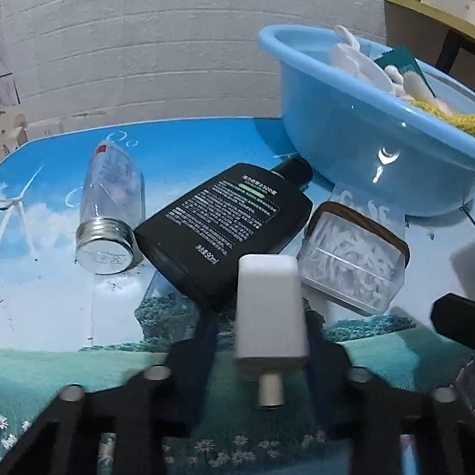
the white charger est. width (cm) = 2.7
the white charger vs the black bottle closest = white charger
